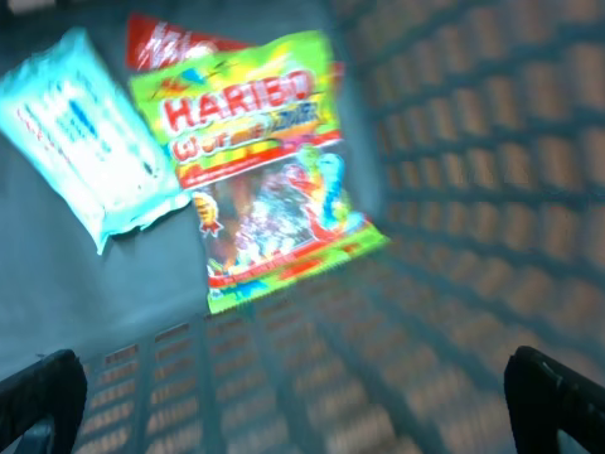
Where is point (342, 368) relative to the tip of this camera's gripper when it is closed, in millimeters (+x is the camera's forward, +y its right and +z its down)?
(98, 21, 33)

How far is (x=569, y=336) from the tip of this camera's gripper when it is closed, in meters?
0.132

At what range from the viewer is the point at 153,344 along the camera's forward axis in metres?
0.275

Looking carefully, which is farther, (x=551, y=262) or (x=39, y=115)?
(x=39, y=115)

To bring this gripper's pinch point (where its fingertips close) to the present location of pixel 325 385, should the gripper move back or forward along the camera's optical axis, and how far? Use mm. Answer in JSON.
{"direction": "forward", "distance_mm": 91}

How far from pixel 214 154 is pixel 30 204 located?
0.132 meters

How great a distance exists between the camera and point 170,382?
0.223 meters

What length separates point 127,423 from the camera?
19.9 centimetres

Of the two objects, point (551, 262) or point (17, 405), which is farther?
point (551, 262)

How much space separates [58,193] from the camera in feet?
0.862

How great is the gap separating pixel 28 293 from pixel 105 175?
103 millimetres

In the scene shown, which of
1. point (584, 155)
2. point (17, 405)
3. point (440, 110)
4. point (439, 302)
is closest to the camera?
point (17, 405)

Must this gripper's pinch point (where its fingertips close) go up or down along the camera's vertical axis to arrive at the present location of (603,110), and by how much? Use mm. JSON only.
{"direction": "up", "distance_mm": 80}

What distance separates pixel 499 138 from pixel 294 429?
17.4cm

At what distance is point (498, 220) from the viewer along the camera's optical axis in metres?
0.227

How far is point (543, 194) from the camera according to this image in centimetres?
19.9

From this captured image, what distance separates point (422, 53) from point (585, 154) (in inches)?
4.40

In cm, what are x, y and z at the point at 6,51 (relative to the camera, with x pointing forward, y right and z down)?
(26.4, -19.5, -11.6)

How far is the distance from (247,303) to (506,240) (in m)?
0.172

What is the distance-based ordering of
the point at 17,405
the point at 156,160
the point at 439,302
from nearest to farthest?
the point at 17,405 < the point at 439,302 < the point at 156,160

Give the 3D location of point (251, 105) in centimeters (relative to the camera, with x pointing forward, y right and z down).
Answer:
(28.4, -3.6, -8.5)

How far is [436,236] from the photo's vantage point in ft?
0.888

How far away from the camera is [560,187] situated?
191 mm

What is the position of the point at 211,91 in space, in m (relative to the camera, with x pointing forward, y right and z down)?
(0.279, -0.063, -0.093)

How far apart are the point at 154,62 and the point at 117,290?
163 mm

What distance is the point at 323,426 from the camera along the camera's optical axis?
163mm

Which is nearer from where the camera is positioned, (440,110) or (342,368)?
(342,368)
